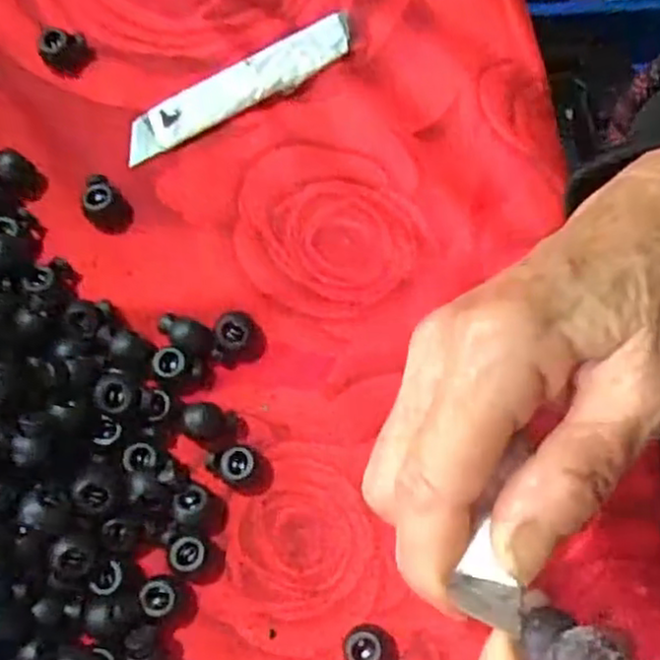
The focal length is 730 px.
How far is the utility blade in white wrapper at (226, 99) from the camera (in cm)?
29.5
